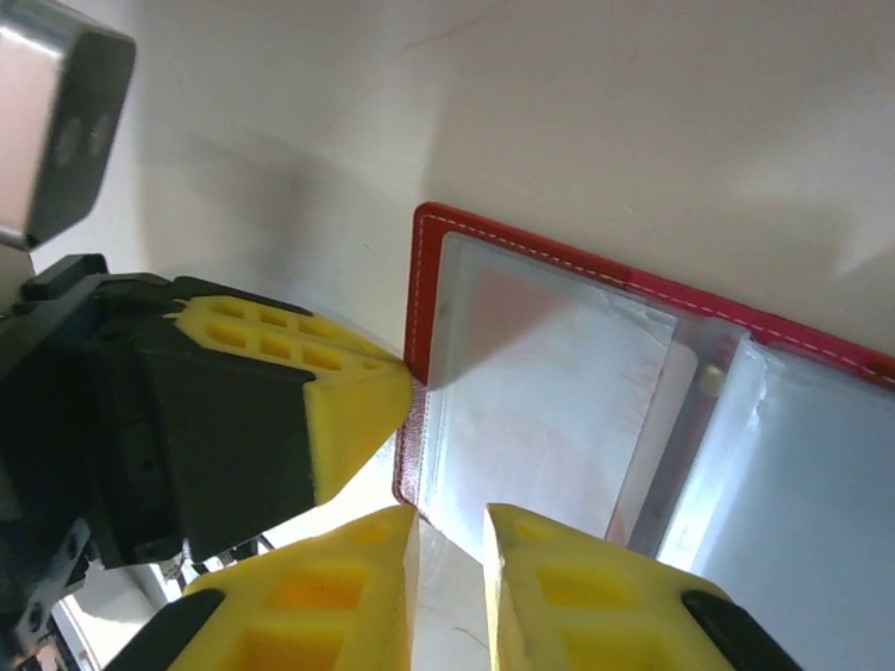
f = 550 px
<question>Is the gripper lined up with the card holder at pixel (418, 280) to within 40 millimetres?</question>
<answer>Yes.</answer>
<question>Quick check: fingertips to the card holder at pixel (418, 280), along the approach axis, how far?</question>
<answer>Roughly 74 millimetres ahead of the tips.</answer>
